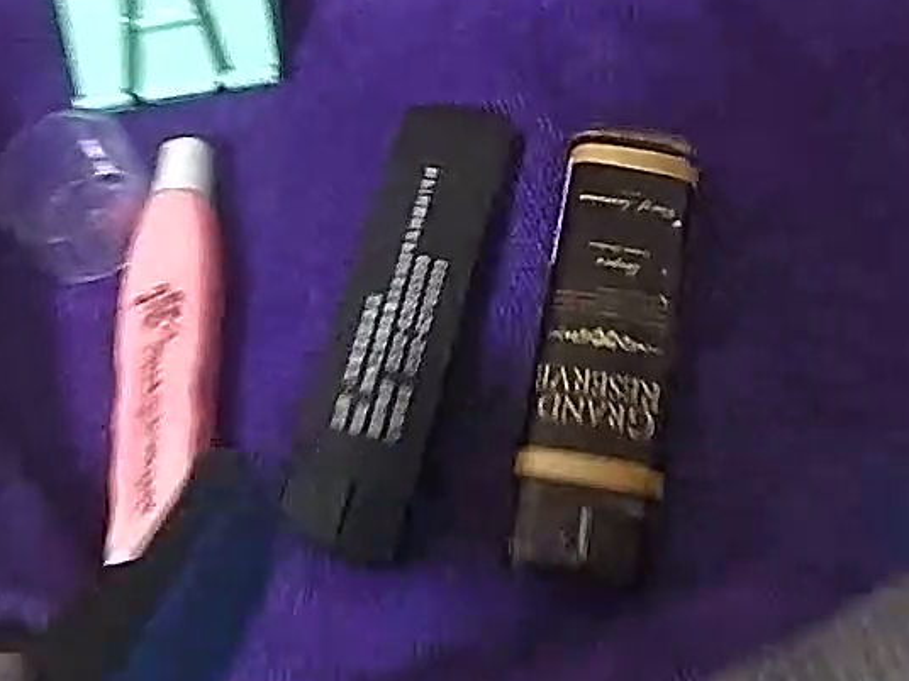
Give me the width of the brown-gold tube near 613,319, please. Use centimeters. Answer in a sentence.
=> To fit around the brown-gold tube near 613,319, the fingers should spread 2.2 centimeters.
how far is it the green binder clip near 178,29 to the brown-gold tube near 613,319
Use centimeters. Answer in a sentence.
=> distance from the green binder clip near 178,29 to the brown-gold tube near 613,319 is roughly 9.9 centimeters
